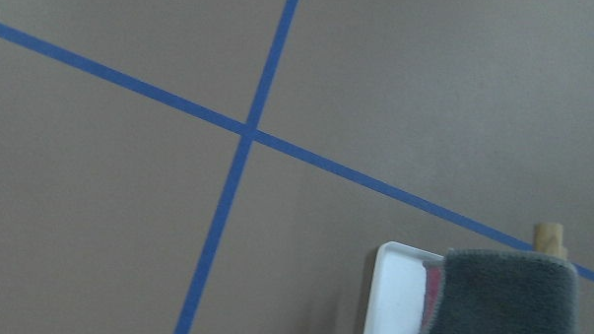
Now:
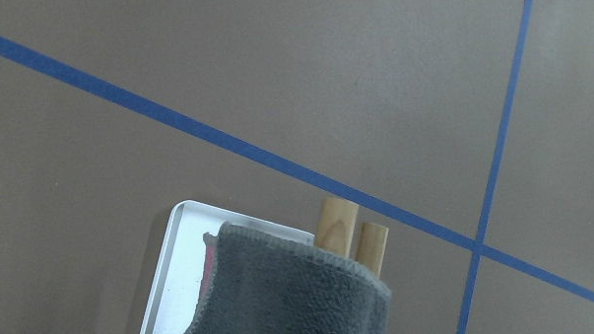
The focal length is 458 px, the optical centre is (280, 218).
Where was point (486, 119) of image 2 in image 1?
out of view
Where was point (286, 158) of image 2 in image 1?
[450, 210]
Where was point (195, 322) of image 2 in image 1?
[431, 321]
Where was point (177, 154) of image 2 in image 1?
[378, 209]
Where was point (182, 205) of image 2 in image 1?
[387, 245]
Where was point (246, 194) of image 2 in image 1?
[426, 238]
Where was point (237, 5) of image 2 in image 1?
[409, 102]
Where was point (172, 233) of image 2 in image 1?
[380, 267]
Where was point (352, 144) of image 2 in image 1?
[497, 198]
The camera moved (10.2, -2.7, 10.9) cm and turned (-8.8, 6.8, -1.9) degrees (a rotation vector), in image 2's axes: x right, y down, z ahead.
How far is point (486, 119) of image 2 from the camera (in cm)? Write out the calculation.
In image 1: out of view, so can't triangulate
Depth by eye ≈ 41.3 cm
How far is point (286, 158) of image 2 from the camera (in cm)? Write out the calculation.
In image 1: (450, 210)
Lens distortion: small
Corrected for the turn = (450, 210) rotated by (8.8, -6.8, 1.9) degrees = (394, 145)
Parallax in x = 394 - 286 = 108 px
Pixels from centre = 394 - 280 = 114 px
Depth = (focal length × move right - pixels from centre × move ahead) / parallax = (458 × 10.2 - 114 × 10.9) / 108 = (4671.6 - 1242.6) / 108 = 3429 / 108 = 31.8 cm
